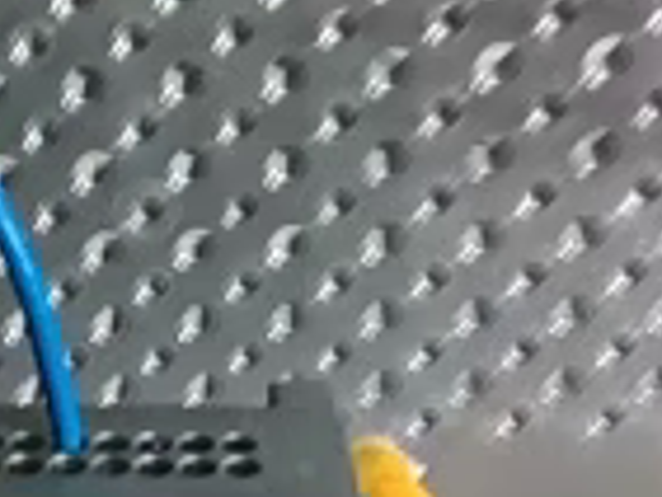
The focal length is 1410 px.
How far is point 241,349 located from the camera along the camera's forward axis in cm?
32.3

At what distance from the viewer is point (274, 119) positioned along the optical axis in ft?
0.941

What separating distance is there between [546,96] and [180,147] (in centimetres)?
7.2

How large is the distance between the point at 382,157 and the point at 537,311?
53mm

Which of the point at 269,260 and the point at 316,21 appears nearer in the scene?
the point at 316,21

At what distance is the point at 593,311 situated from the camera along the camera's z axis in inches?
12.55

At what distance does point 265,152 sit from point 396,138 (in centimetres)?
2.6

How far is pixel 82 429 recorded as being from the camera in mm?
120

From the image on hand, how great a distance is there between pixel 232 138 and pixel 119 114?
0.024 m

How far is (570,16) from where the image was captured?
278 millimetres

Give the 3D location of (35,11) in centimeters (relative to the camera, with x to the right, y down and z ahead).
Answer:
(-5.7, -4.6, 26.9)

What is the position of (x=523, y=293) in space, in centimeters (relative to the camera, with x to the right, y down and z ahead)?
(4.1, 1.0, 31.5)

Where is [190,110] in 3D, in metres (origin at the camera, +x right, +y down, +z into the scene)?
(-0.028, -0.028, 0.285)

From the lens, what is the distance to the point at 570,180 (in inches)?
11.79

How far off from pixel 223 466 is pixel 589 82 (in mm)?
183

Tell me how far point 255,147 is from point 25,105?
48 mm

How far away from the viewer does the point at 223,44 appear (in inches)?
10.84

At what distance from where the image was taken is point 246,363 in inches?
12.82

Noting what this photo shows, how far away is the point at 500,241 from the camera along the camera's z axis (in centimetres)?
30.8
